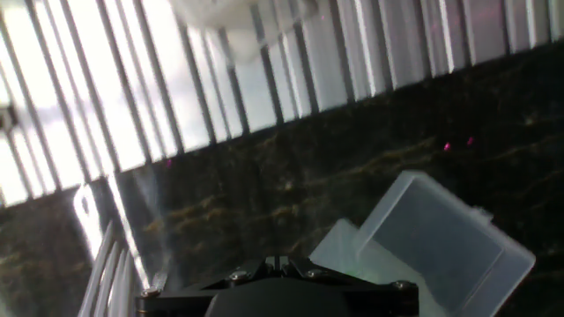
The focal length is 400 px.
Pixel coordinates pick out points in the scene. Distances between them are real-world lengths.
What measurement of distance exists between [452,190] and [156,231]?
1.073ft

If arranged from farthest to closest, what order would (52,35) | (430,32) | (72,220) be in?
(72,220) > (52,35) > (430,32)

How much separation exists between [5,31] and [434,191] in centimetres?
48.2

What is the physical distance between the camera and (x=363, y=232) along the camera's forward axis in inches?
16.88

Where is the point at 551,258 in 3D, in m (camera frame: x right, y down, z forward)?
(0.283, 0.110, 0.423)

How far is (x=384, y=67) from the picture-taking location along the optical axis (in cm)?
39.7

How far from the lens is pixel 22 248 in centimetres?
47.4

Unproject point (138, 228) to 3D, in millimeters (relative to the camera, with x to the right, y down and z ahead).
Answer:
(-166, 84, 455)

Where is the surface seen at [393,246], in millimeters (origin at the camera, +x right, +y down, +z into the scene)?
(118, 99, 431)

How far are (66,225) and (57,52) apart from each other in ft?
0.640

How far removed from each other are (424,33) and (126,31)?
299mm

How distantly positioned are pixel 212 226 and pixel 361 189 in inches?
6.71

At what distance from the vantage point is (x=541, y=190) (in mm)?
409

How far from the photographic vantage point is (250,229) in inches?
17.49

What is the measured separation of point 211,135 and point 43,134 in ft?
0.621

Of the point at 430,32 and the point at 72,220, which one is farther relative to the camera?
the point at 72,220

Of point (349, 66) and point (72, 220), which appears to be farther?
point (72, 220)

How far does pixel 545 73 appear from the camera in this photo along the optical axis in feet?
1.264

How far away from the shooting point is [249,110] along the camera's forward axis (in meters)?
0.418

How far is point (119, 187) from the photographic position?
0.448 meters

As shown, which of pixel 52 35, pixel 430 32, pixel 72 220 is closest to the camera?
pixel 430 32

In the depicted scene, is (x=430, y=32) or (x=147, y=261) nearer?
(x=430, y=32)

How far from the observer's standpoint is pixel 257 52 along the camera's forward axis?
1.323ft
